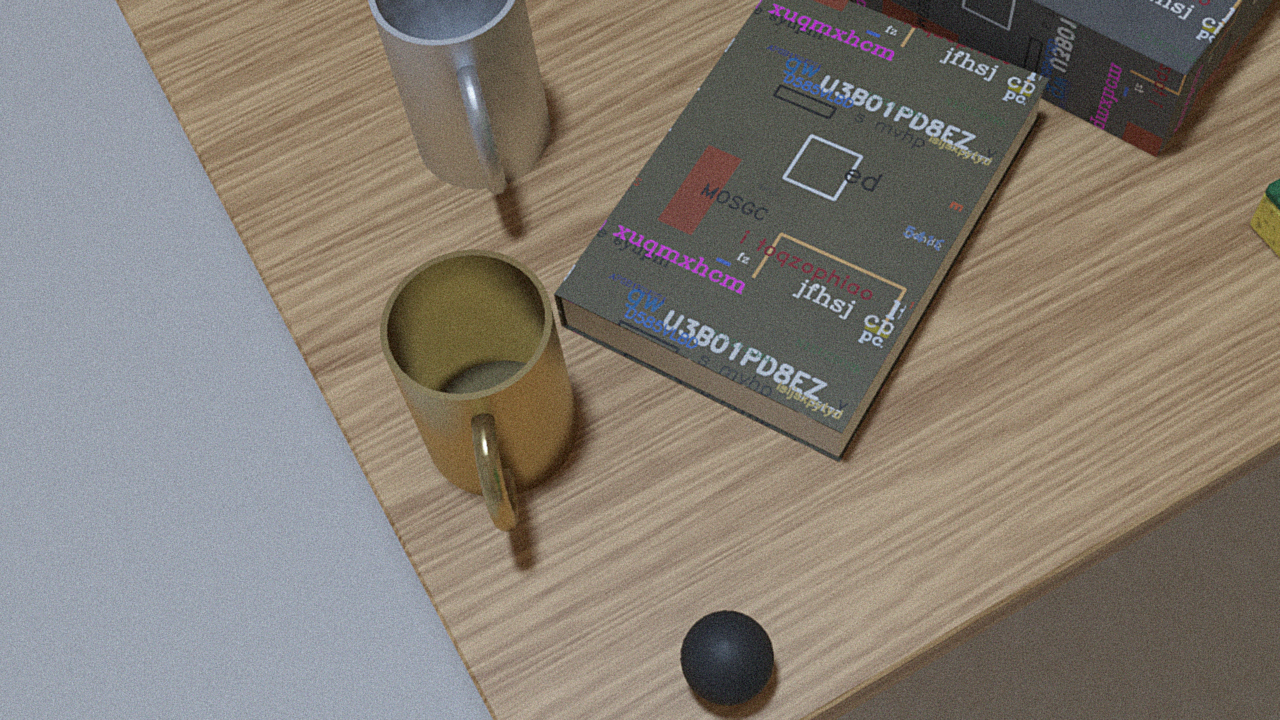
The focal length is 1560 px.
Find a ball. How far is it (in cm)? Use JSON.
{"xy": [727, 657], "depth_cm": 63.9}
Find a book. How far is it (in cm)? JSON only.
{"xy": [803, 214], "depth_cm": 74.9}
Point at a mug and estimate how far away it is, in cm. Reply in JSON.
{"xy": [476, 348], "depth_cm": 74.1}
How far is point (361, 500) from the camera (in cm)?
144.1
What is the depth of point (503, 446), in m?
0.680
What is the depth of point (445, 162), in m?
0.795
